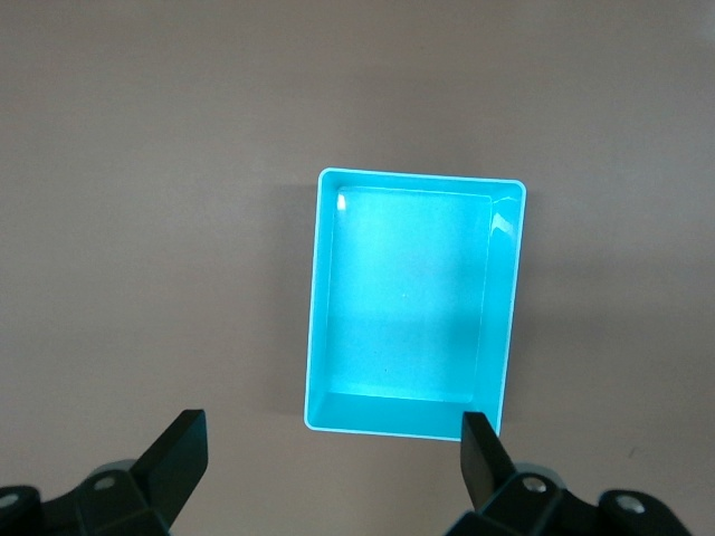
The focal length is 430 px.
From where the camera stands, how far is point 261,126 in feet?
1.969

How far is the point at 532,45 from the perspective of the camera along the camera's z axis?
579 mm

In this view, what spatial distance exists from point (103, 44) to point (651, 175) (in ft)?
2.559

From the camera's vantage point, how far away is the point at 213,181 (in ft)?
2.001

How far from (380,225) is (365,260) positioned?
54 millimetres

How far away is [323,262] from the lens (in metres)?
0.576

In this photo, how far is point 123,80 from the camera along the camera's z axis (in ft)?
1.964

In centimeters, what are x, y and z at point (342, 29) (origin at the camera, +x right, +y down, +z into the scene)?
(-2.5, -33.0, 58.4)

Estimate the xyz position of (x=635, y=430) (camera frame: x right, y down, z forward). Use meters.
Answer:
(0.403, 0.232, 0.630)

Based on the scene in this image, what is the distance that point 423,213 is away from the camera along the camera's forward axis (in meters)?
0.608

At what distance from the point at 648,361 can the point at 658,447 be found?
0.132 m

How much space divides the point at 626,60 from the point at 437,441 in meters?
0.592

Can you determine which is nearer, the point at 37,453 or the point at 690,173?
the point at 690,173

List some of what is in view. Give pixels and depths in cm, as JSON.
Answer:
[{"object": "blue container", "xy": [407, 303], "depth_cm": 62.2}]

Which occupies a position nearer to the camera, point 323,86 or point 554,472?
point 323,86

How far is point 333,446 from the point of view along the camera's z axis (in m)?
0.646

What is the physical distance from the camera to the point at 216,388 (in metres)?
0.642
